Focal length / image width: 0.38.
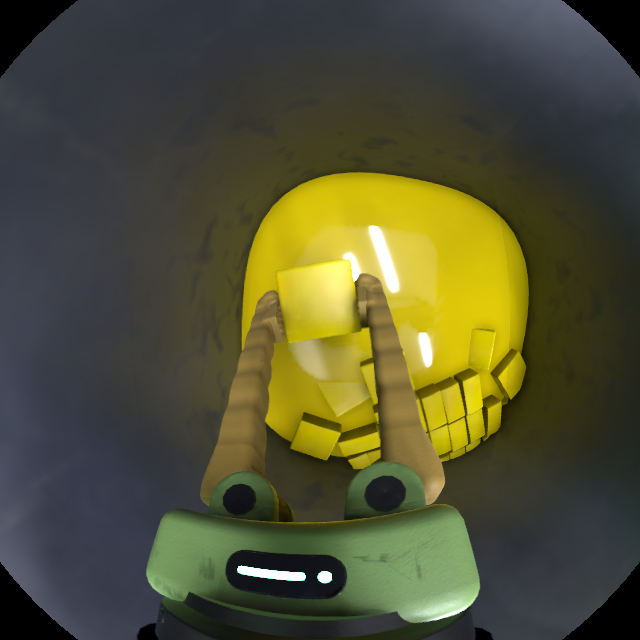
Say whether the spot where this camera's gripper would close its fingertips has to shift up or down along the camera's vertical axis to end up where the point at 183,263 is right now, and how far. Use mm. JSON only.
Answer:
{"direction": "up", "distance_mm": 22}

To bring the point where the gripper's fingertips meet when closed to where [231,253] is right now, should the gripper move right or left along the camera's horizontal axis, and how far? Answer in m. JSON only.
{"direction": "left", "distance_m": 0.082}

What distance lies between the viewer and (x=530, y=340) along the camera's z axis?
0.754 ft

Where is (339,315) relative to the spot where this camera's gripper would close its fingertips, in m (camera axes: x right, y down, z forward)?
(0.013, 0.012, -0.016)

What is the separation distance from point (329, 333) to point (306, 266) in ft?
0.152

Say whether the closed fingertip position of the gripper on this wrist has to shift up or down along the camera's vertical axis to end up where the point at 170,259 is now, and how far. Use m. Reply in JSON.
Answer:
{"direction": "up", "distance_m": 0.022}

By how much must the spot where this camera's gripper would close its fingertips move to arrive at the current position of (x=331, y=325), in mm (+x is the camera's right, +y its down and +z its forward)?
(8, 19, -14)

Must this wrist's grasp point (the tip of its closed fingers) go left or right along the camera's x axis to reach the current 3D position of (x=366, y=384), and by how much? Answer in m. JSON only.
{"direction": "right", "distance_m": 0.050}

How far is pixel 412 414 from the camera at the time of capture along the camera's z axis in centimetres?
6.3

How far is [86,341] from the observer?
0.072m

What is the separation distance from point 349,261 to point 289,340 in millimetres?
65

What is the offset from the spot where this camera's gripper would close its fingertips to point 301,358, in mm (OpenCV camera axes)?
(-20, 58, 92)

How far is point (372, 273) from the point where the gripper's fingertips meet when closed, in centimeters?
10.0

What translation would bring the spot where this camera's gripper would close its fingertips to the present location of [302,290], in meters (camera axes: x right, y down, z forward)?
(-0.011, -0.004, -0.018)

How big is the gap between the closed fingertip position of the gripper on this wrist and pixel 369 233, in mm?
117

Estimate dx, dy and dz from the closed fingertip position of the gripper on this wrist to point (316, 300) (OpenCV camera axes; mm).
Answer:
(-2, 2, -17)

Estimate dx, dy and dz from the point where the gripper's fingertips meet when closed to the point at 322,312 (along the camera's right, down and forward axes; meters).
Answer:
(0.002, 0.010, -0.016)

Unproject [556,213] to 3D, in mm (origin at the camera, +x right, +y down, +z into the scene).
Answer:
(238, -107, 142)

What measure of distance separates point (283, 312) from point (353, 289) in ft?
0.158

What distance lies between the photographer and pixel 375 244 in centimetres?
24.4
